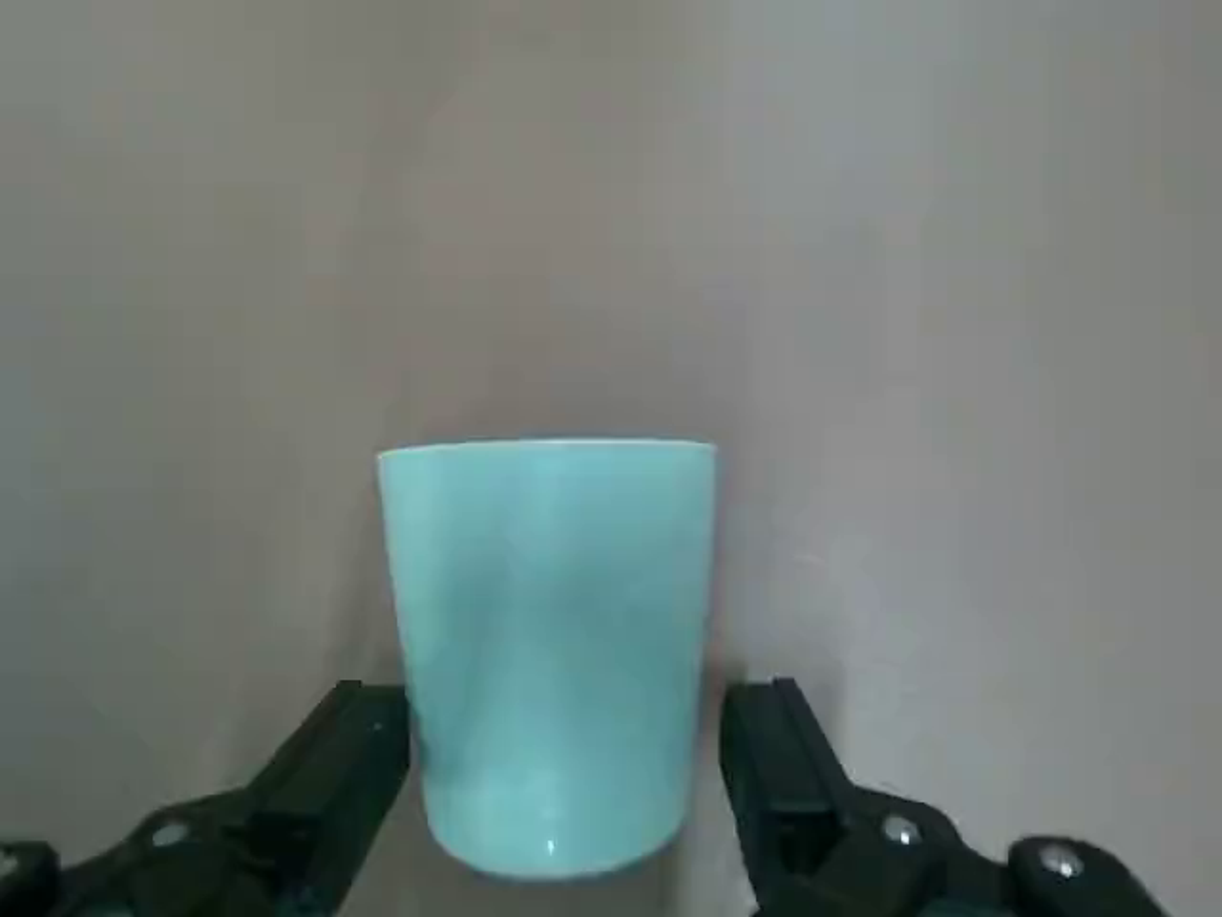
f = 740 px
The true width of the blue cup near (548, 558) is 5.9 cm.
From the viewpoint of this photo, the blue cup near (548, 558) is 13.4 cm away.
